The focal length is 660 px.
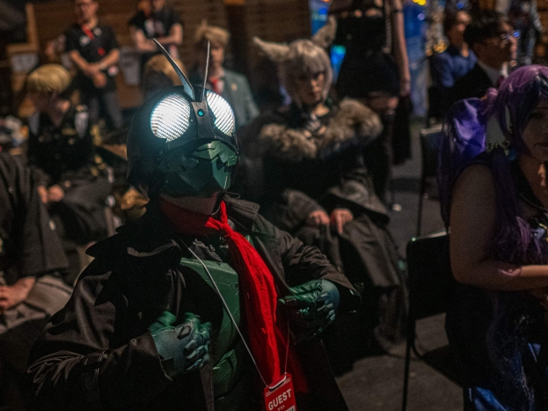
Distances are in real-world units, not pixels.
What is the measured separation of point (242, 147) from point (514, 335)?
6.30 feet

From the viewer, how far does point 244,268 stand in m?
1.79

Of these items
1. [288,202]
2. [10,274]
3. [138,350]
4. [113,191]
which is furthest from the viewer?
[113,191]

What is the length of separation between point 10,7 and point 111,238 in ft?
35.7

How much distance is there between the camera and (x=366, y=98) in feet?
16.6

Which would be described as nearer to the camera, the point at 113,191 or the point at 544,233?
the point at 544,233

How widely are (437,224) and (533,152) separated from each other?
323 centimetres

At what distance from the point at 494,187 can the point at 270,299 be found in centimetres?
91

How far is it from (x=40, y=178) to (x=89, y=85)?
2410 mm

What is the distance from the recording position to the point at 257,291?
1.77m

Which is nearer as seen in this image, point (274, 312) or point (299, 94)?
point (274, 312)

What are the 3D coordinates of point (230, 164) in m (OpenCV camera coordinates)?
(-0.11, -0.11, 1.71)

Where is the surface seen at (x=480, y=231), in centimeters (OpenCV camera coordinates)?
(67, 8, 222)

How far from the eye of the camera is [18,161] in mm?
2960

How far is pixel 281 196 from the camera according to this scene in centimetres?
358

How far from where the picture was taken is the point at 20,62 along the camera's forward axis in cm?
886

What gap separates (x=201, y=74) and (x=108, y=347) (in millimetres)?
3667

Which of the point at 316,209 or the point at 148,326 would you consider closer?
the point at 148,326

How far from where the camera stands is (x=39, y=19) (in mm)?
9020

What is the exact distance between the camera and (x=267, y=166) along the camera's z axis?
3.62 meters

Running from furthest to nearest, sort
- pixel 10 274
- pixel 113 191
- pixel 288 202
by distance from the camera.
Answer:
1. pixel 113 191
2. pixel 288 202
3. pixel 10 274

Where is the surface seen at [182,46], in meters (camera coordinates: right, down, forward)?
(-1.39, -2.40, 9.97)

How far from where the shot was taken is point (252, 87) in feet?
34.4
